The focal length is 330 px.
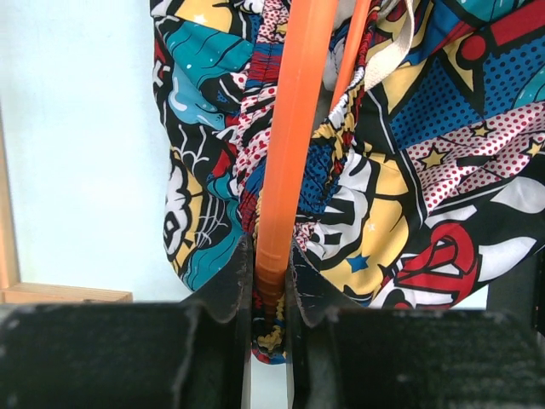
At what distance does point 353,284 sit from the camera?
0.659 ft

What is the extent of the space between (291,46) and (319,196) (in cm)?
8.9

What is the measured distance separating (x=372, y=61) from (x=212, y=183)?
0.130m

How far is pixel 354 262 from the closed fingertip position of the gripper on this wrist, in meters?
0.075

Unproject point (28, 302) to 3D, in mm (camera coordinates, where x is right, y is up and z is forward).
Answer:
(-225, -91, 303)

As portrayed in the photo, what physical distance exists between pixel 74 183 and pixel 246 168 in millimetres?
184

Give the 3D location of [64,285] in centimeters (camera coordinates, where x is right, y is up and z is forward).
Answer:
(-19.7, -7.7, 31.2)

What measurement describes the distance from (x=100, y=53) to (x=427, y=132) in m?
0.266

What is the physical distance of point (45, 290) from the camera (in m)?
0.311

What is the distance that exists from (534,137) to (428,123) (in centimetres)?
5.4

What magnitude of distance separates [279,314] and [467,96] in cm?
16.4

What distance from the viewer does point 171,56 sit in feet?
0.795

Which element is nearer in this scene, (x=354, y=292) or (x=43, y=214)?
(x=354, y=292)

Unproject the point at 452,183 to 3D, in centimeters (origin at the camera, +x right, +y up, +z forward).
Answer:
(10.5, 1.2, 19.0)

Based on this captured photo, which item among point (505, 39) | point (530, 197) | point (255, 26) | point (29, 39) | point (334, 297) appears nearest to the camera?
point (334, 297)

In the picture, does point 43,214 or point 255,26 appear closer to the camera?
point 255,26

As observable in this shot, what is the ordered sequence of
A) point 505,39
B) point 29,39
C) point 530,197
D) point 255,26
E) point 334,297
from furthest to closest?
point 29,39 > point 255,26 > point 530,197 > point 505,39 > point 334,297

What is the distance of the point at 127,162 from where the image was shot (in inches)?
11.17

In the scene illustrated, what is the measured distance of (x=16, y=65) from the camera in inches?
11.76

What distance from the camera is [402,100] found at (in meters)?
0.204

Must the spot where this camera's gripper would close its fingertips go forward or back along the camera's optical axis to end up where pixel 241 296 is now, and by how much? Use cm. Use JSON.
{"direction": "back", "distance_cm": 6.5}

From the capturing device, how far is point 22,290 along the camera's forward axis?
0.316 meters

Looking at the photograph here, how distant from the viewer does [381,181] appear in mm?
202

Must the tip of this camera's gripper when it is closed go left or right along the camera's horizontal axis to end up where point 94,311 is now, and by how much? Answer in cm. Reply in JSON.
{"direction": "left", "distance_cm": 1.6}

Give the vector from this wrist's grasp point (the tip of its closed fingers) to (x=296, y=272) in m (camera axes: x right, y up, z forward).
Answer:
(0.009, -0.003, -0.048)

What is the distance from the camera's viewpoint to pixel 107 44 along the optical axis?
0.908 feet

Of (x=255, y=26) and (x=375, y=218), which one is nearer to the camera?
(x=375, y=218)
